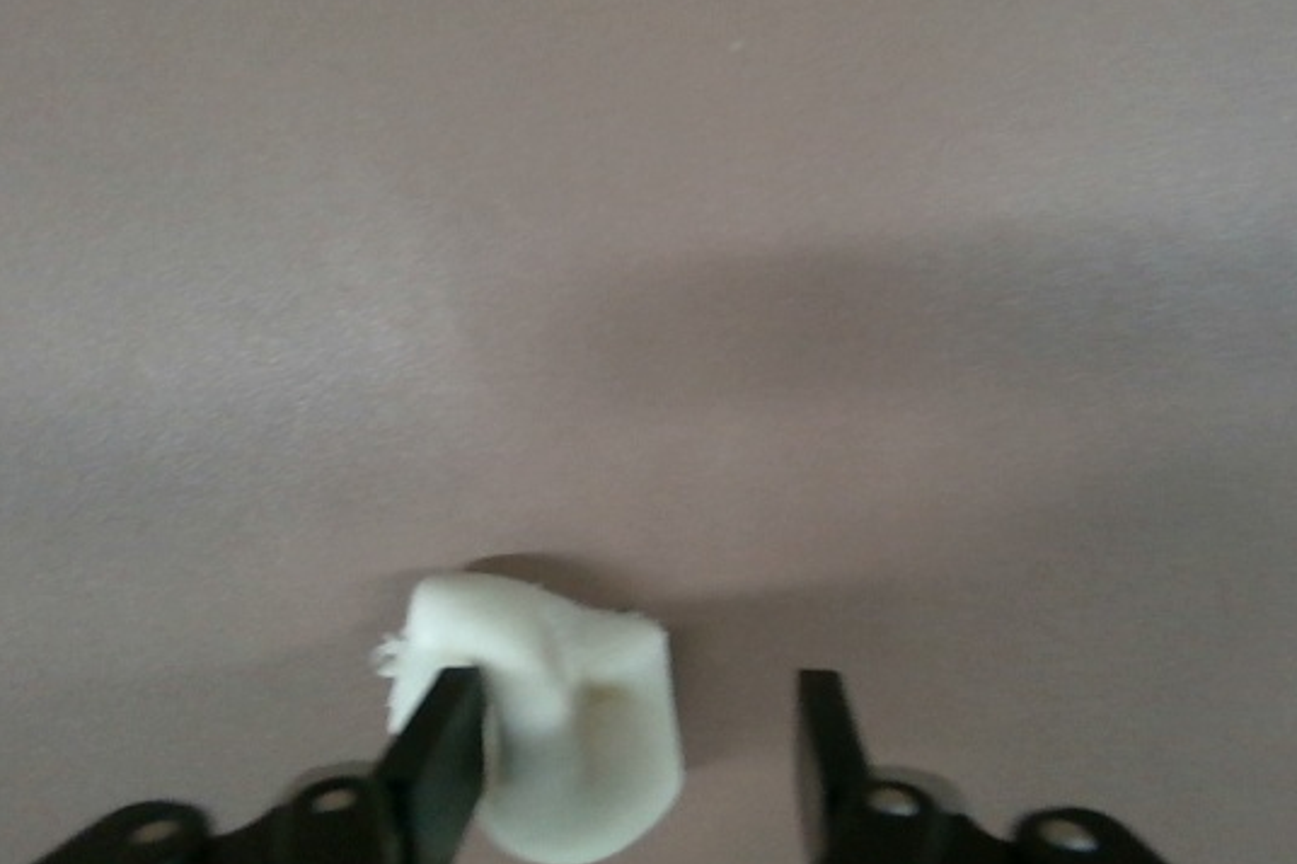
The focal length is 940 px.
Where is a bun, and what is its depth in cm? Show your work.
Position in the image: (548, 715)
Opposite edges: (493, 841), (563, 600)
Span in pixels = √((563 − 493)² + (841 − 600)²) = 251 px
Physical span ≈ 4.1 cm
Distance = focal length × physical span / span in pixels = 940 × 4.1 / 251 = 15.4 cm
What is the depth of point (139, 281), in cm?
17.4
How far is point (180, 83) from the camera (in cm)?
17.2
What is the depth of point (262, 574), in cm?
17.8
